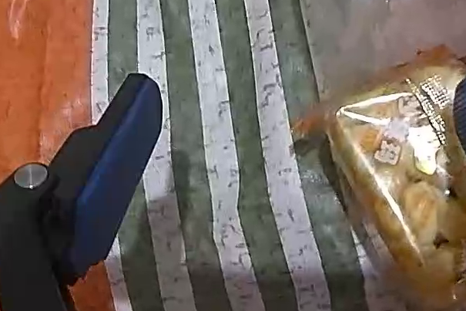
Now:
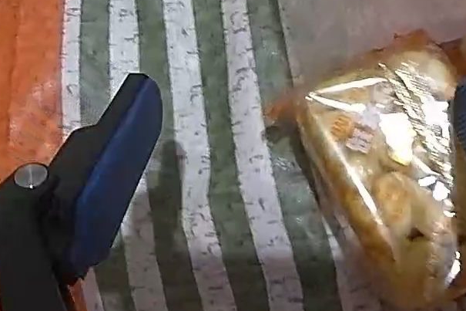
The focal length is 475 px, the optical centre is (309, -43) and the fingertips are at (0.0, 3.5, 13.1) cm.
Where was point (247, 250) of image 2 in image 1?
[277, 259]
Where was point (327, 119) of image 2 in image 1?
[356, 133]
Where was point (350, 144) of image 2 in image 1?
[378, 156]
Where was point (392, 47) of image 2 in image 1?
[415, 62]
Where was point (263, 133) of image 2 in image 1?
[291, 147]
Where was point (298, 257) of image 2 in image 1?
[327, 265]
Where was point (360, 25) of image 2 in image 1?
[385, 40]
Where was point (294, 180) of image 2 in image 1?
[322, 191]
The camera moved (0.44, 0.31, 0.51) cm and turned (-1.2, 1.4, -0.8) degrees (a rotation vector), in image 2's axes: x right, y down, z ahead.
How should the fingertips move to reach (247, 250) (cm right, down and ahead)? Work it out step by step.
In image 1: (277, 259)
Lens distortion: too large to triangulate
Depth by eye ≈ 13.0 cm
Right of the camera ≈ -2.0 cm
Down from the camera ≈ 9.4 cm
From the fingertips = (right, down, depth) − fingertips = (-2.0, 9.4, 13.0) − (0.0, 3.5, 13.1) = (-2.0, 5.9, -0.1) cm
Between the fingers? no
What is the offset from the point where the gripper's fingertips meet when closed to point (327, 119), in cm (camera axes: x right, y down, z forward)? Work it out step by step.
In image 1: (356, 133)
Lens distortion: large, but it mostly cancels out here
With the camera's turn undone = (356, 133) rotated by (1.2, -1.4, 0.8) degrees = (342, 122)
Shift in x = 342 − 327 = 15 px
Pixels from centre = 342 − 309 = 33 px
Depth = (focal length × move right − pixels from centre × move ahead) / shift = (475 × 0.44 − 33 × 0.51) / 15 = (209 − 16.83) / 15 = 192.17 / 15 = 12.8 cm
Right of the camera = (x − centre x) × depth / focal length = (327 − 309) × 12.8 / 475 = 0.5 cm
Down from the camera = (y − centre y) × depth / focal length = (119 − (-43)) × 12.8 / 475 = 4.4 cm
From the fingertips = (right, down, depth) − fingertips = (0.5, 4.4, 12.8) − (0.0, 3.5, 13.1) = (0.5, 0.9, -0.3) cm
Between the fingers? yes
